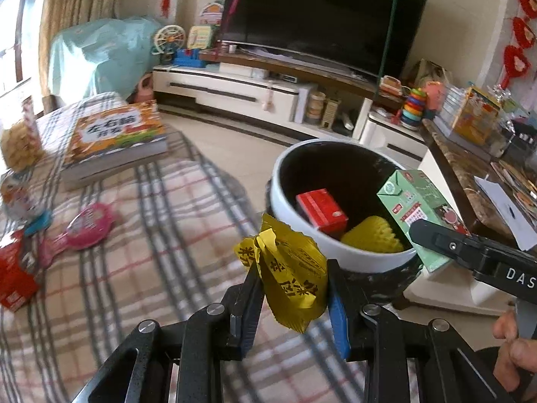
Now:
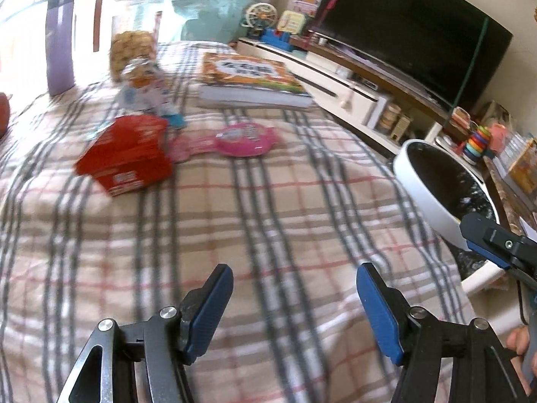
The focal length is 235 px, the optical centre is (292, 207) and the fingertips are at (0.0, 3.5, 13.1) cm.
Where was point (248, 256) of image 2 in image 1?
[93, 355]
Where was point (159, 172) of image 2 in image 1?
[30, 286]
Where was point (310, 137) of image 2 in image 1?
[153, 196]
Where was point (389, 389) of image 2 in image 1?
out of view
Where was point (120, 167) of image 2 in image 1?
[7, 290]
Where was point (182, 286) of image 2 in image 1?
[63, 382]
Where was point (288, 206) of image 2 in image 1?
[124, 293]
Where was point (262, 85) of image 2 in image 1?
[117, 145]
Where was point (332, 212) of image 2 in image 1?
[169, 288]
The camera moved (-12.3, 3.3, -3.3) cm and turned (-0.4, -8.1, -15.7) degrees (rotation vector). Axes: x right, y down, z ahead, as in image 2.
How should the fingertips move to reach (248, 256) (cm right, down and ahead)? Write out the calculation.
Same point in image 1: (93, 355)
Lens distortion: too large to triangulate
Depth ≈ 15.2 cm
Right of the camera = (x − centre x) × depth / focal length = (248 − 292) × 15.2 / 235 = -2.8 cm
Down from the camera = (y − centre y) × depth / focal length = (256 − 207) × 15.2 / 235 = 3.2 cm
From the fingertips = (right, down, depth) − fingertips = (-2.8, 3.2, 15.2) − (0.0, 3.5, 13.1) = (-2.8, -0.3, 2.1) cm
Is that point where the fingertips would close? no
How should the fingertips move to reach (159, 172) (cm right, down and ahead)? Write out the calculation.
Same point in image 1: (30, 286)
Lens distortion: too large to triangulate
Depth ≈ 15.8 cm
Right of the camera ≈ -10.2 cm
Down from the camera ≈ -2.7 cm
From the fingertips = (right, down, depth) − fingertips = (-10.2, -2.7, 15.8) − (0.0, 3.5, 13.1) = (-10.2, -6.2, 2.7) cm
Is that point where the fingertips would close? no
